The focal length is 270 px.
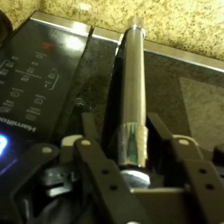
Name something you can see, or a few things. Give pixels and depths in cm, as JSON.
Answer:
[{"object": "vertical silver handle", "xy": [135, 74], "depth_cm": 20.0}, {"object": "lit control panel", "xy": [19, 81], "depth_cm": 20.4}]

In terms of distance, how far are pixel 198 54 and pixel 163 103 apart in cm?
12.7

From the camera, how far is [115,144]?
0.490ft

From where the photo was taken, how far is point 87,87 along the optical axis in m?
0.227

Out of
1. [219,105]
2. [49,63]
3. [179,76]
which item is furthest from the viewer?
[179,76]

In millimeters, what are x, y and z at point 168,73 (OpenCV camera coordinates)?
(57, -40, 288)

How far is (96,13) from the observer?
1.112 feet

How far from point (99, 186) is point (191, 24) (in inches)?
11.87

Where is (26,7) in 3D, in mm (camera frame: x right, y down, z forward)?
(-112, -139, 338)

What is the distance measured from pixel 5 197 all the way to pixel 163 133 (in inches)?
3.59

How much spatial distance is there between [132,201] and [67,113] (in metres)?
0.121

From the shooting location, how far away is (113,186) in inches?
3.61

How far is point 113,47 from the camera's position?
300mm

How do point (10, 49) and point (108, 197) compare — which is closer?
point (108, 197)

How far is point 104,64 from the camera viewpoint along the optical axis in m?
0.267

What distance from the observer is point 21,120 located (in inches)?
6.85

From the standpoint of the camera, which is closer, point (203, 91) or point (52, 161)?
point (52, 161)

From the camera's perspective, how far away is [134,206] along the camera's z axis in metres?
0.081
